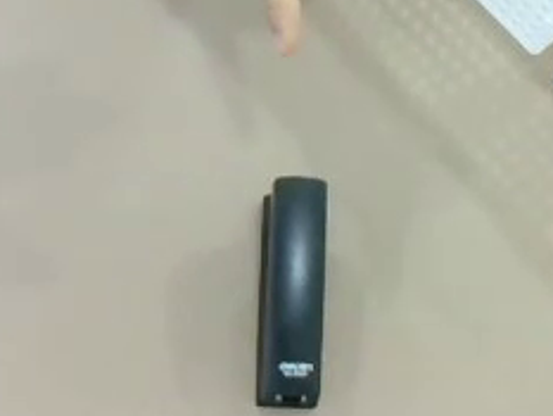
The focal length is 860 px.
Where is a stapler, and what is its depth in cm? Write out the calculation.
Position in the image: (295, 291)
Endpoints: (288, 408), (295, 178)
Size in the image = sqrt((295 - 288)^2 + (408 - 178)^2) = 230 px
Real size: about 11.6 cm
Depth = focal length * real size / size in the image = 860 * 11.6 / 230 = 43.4 cm
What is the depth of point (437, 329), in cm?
48.0
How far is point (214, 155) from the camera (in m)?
0.50
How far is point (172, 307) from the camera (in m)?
0.46
